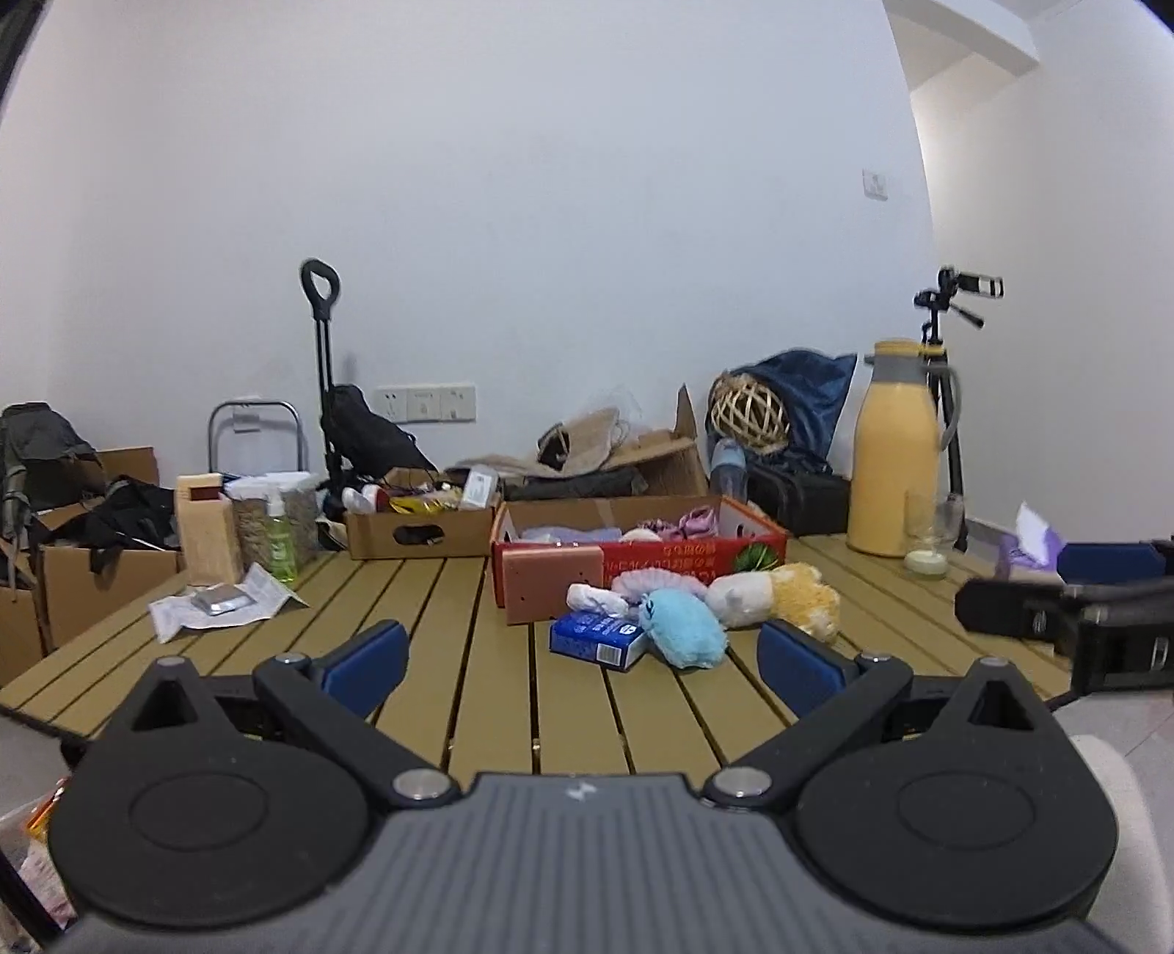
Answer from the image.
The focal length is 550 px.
the small blue carton at (599, 639)/the red box at (761, 550) farther from lens: red box
proximity winner the yellow plush at (808, 599) vs the counter at (470, 705): counter
estimated width of the blue plush at (683, 628) (inches): 3.3
depth at the blue plush at (683, 628) (inches): 17.0
the blue plush at (683, 628)–the white plush at (742, 591) distance (inches): 3.5
depth at the white plush at (742, 591) (inches): 19.3
